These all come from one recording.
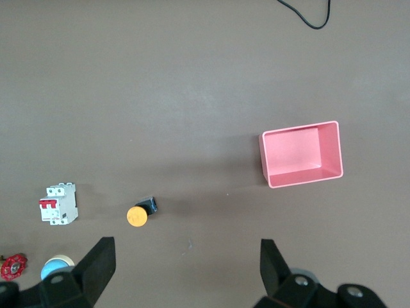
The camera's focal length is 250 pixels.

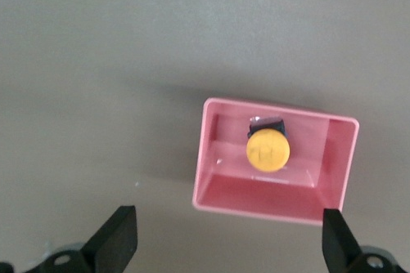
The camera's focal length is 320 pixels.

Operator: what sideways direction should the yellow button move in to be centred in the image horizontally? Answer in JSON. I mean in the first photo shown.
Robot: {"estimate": "right"}
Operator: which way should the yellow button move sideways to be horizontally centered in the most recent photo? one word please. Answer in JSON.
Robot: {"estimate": "left"}
